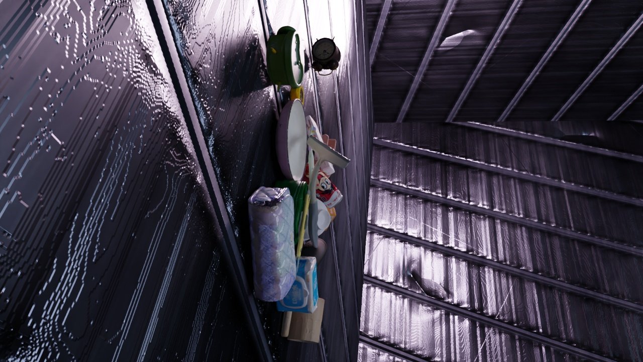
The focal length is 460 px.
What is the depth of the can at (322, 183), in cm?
117.4
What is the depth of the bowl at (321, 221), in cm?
114.0
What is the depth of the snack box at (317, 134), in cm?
126.0
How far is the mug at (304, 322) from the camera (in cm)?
111.9
